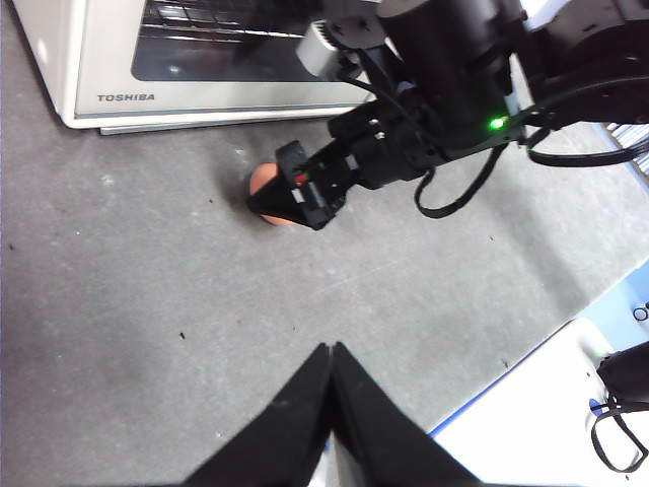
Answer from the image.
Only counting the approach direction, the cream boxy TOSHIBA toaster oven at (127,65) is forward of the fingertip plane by 230mm.
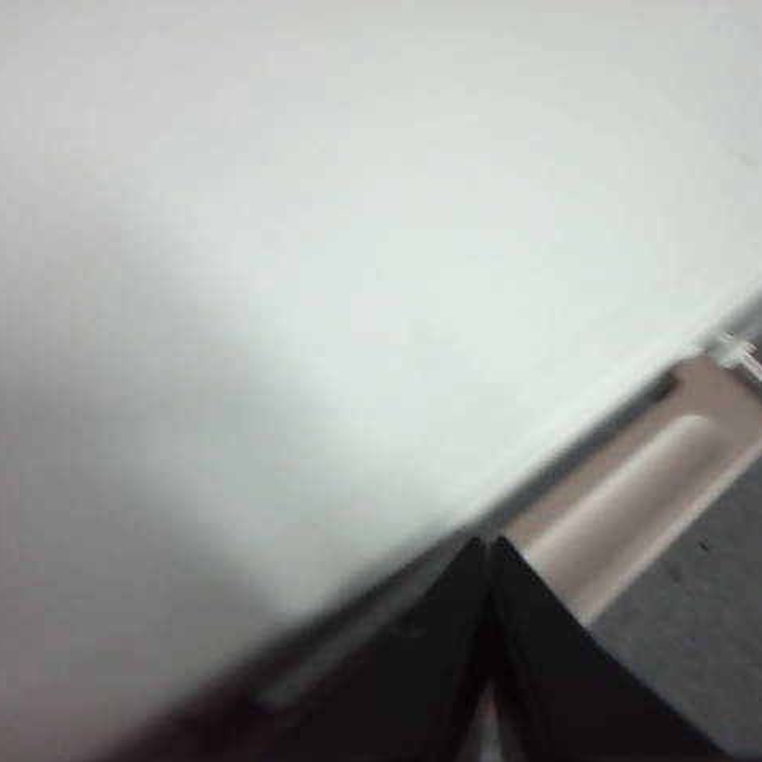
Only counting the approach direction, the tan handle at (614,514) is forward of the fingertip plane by 17mm.
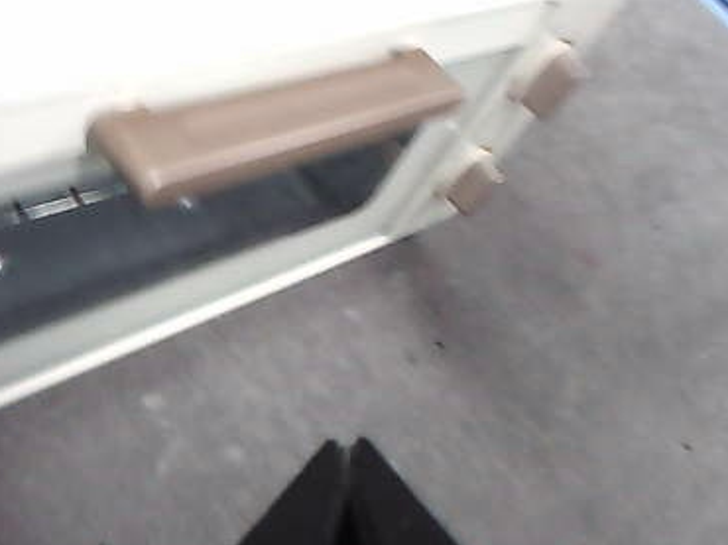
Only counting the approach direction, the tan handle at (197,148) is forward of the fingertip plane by 137mm.
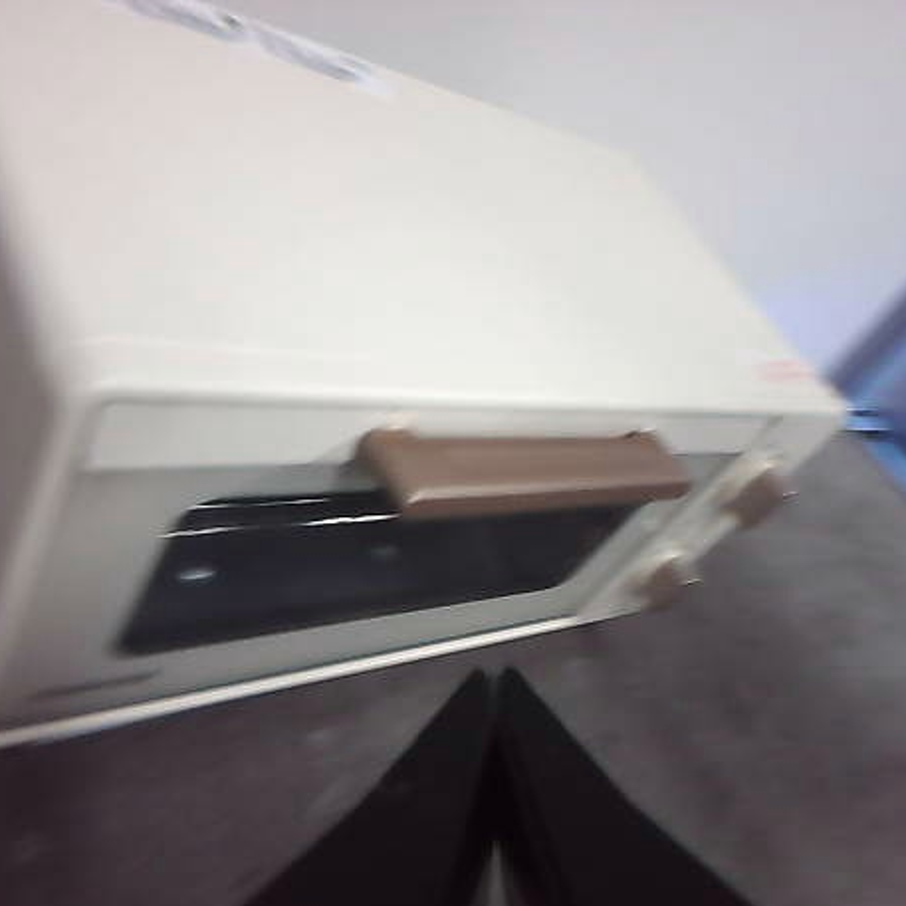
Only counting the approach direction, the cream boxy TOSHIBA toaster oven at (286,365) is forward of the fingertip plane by 125mm.
